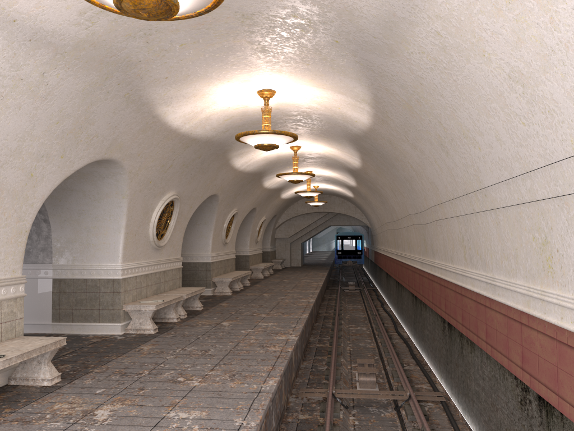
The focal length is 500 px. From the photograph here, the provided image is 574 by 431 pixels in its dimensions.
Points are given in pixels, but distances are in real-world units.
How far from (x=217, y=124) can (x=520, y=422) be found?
6662mm

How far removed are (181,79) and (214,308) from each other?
651cm

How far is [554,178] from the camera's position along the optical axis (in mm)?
3595

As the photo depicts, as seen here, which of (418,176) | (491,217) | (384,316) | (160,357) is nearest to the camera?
(491,217)

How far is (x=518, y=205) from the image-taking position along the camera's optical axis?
4.45 metres

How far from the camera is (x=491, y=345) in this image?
569 centimetres

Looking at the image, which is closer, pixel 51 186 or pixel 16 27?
pixel 16 27

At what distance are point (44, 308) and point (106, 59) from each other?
5409 millimetres

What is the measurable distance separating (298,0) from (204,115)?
401cm

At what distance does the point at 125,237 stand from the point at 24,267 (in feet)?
6.35

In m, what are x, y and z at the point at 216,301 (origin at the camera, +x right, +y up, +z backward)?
(-1.88, -2.29, -13.31)

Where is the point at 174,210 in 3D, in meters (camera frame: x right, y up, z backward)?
(-2.46, 0.12, -10.83)

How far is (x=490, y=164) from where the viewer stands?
4.79 metres

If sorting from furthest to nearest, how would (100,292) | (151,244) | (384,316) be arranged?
1. (384,316)
2. (151,244)
3. (100,292)

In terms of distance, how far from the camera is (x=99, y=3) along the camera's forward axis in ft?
10.9

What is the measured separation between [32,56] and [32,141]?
3.93 ft

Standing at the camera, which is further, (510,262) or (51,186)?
(51,186)

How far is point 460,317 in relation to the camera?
721 cm

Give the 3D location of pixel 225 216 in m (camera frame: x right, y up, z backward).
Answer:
(-1.93, -0.03, -15.51)

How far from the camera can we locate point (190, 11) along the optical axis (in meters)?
3.36

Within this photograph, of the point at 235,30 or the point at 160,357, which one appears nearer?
the point at 235,30

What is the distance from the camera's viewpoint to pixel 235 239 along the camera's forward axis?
704 inches

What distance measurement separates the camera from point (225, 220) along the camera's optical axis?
1574 centimetres
